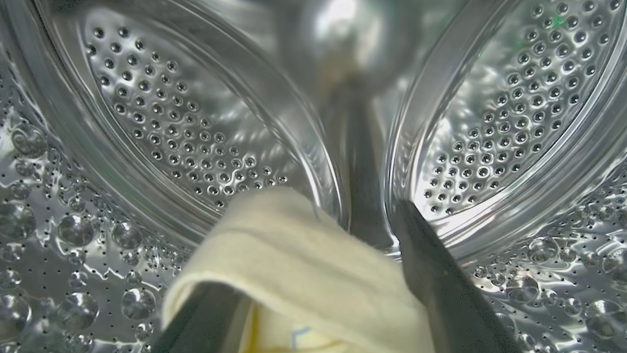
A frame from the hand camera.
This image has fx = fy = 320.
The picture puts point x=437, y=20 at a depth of 21.8 cm.
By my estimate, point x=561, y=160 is 25.7 cm from the camera.
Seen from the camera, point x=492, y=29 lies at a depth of 21.9 cm.
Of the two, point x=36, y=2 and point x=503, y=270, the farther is point x=503, y=270.
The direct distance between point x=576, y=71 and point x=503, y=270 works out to 18.1 cm.
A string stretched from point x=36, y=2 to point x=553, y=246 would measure 45.0 cm.
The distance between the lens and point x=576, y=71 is 22.8 cm.
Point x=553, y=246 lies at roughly 25.4 cm from the camera.
